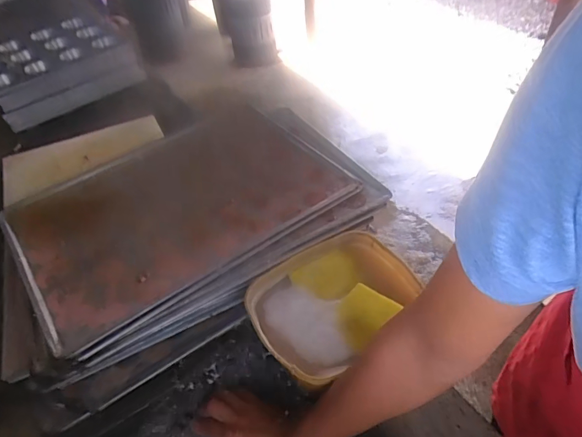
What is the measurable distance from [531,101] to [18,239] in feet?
2.19

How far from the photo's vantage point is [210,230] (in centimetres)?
60.5

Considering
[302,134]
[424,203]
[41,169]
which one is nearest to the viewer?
[302,134]

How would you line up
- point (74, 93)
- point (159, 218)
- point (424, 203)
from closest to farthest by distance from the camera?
point (159, 218) < point (74, 93) < point (424, 203)

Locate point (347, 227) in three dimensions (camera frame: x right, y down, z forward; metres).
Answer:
(0.081, 0.013, 0.588)

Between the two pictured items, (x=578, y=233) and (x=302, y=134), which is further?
(x=302, y=134)

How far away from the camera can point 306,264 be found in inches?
22.22

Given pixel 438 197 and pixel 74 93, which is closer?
pixel 74 93

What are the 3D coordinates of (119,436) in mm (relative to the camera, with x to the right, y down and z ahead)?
(-201, 257, 500)

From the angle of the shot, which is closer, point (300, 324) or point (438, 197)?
point (300, 324)

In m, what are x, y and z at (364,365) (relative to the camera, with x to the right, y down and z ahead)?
(0.068, 0.135, 0.378)

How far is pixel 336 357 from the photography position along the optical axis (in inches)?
18.45

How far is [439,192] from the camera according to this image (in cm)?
183.5

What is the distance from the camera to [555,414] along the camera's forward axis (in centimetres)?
48.6

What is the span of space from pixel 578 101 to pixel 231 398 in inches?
19.28

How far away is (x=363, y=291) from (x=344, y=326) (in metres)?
0.06

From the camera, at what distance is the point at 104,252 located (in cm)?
59.6

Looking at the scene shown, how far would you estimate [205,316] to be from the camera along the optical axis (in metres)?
0.55

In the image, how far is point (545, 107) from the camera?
17.1 centimetres

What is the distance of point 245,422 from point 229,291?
0.522 ft

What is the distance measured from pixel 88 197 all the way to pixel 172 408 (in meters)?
0.36

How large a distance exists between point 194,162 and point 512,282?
59.1 cm

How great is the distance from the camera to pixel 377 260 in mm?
563
